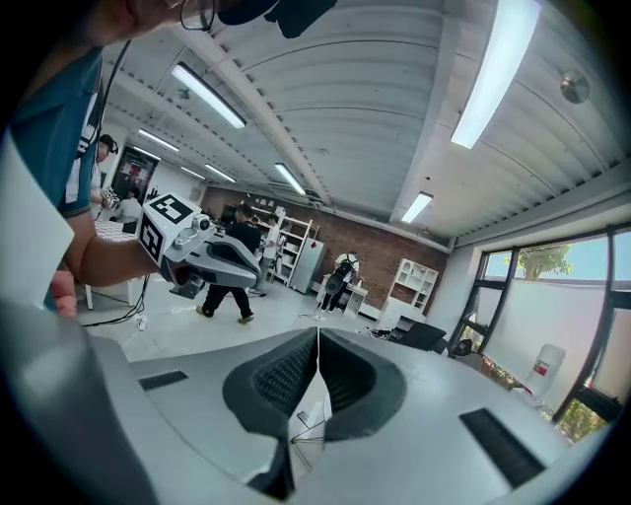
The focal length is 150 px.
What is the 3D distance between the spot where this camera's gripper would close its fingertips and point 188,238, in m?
0.218

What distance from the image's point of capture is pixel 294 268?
421.9 cm

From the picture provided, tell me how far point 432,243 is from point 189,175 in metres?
8.718

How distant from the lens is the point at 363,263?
4288mm

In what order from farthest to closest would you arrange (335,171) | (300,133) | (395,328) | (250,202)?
1. (250,202)
2. (395,328)
3. (335,171)
4. (300,133)

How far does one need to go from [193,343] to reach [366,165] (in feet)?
11.440

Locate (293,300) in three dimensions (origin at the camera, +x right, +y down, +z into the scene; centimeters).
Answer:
(-62.9, 118.0, 345.4)

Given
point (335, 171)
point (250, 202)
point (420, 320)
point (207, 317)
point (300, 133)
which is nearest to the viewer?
point (207, 317)

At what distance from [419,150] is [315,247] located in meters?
3.254

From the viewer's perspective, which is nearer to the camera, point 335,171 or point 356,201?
point 335,171

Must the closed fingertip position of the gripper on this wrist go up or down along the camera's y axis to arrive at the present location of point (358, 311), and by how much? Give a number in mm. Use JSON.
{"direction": "down", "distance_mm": 1528}

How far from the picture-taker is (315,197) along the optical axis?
4409 millimetres

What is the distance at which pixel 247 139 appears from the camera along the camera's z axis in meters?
2.494

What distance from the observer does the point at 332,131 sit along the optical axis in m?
1.793

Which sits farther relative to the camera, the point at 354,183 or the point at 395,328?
the point at 395,328

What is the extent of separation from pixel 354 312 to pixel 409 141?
376.7 centimetres

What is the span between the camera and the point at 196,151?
3.444 metres

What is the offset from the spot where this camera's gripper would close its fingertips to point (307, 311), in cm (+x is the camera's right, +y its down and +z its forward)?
(-26.6, 127.9, 306.1)

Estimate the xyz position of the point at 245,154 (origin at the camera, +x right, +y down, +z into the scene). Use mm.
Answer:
(-1917, -2508, 3189)

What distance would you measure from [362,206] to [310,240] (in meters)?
1.822

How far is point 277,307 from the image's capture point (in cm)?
282.2

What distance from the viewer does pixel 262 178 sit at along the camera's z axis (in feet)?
14.857

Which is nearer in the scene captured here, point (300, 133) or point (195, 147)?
point (300, 133)

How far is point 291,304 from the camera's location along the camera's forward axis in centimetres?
319.7

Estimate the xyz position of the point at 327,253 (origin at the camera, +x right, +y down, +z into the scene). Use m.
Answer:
(0.266, 0.077, 4.623)

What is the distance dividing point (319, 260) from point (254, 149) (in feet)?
10.893

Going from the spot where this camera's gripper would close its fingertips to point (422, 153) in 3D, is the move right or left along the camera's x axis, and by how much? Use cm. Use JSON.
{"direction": "right", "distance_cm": 116.1}
